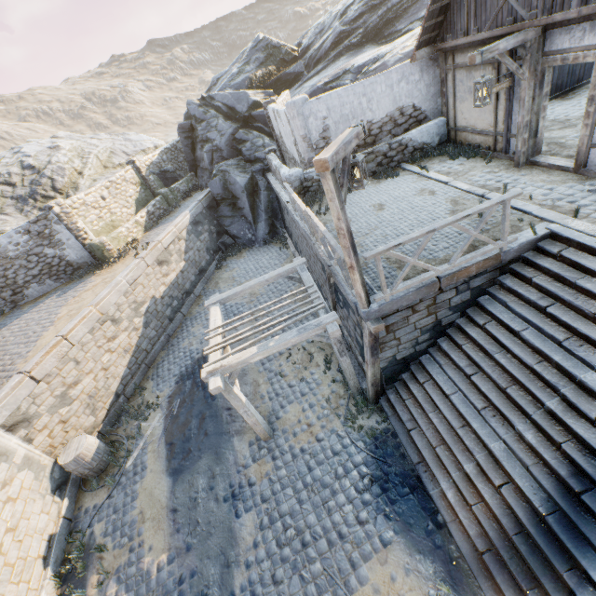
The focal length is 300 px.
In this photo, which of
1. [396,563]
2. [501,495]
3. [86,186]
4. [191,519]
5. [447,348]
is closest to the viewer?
[501,495]

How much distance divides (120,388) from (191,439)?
423 centimetres

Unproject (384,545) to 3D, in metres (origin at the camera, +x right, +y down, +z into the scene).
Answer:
(1.65, 4.74, 5.72)

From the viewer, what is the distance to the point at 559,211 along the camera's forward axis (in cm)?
620

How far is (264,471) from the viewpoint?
7.59m

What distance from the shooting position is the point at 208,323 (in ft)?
44.6

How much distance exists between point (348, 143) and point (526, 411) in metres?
5.39

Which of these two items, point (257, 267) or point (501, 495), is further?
point (257, 267)

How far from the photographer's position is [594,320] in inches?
193

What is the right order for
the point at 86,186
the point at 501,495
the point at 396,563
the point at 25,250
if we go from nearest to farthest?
the point at 501,495
the point at 396,563
the point at 25,250
the point at 86,186

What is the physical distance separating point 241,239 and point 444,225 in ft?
48.1

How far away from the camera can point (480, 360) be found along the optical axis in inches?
240

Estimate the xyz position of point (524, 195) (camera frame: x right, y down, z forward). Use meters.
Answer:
(5.37, -2.43, 7.05)

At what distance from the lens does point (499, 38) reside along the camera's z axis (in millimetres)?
7344

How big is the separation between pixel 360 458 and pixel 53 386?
372 inches

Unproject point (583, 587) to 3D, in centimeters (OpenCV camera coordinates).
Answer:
(382, 387, 399)

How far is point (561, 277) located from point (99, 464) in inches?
503

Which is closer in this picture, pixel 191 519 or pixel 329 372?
pixel 191 519

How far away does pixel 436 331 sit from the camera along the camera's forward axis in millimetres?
6875

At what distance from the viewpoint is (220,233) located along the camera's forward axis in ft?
62.2

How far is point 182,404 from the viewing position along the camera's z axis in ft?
33.9

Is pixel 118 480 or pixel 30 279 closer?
pixel 118 480

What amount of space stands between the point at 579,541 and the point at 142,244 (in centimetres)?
1709
